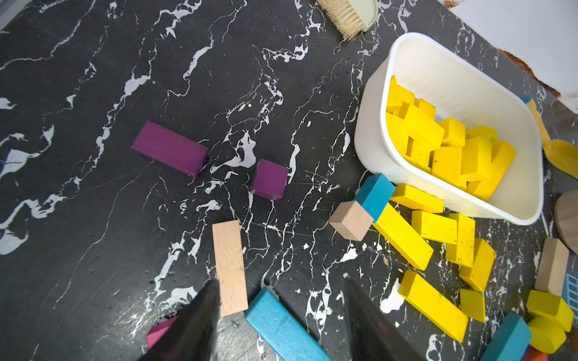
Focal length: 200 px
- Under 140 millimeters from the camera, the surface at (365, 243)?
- No.
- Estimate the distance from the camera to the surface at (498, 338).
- 262 millimeters.
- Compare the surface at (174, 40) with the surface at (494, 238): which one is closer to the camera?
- The surface at (174, 40).
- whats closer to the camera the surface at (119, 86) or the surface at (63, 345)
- The surface at (63, 345).
